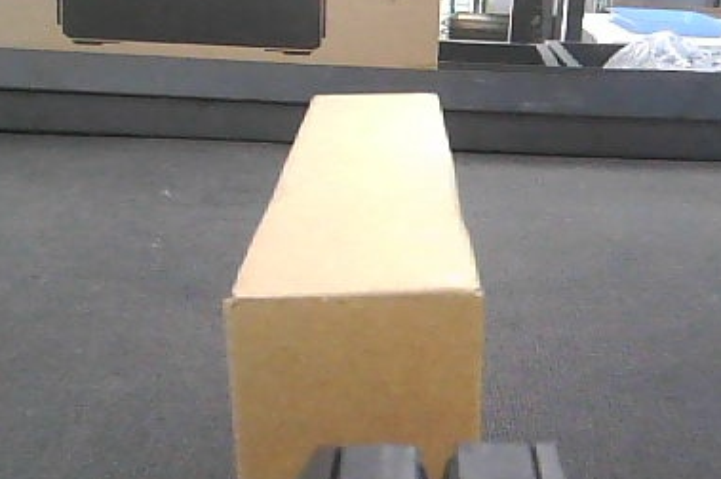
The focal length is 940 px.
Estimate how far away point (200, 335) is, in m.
0.510
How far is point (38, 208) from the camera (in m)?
0.693
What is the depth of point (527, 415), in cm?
45.1
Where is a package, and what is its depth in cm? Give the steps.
Location: (358, 308)
Edges: (225, 323), (484, 304)
Size in pixels = √((484 − 225)² + (323 − 304)²) = 260 px
Real size ≈ 5.5 cm
Distance from the camera = focal length × real size / size in pixels = 940 × 5.5 / 260 = 19.9 cm
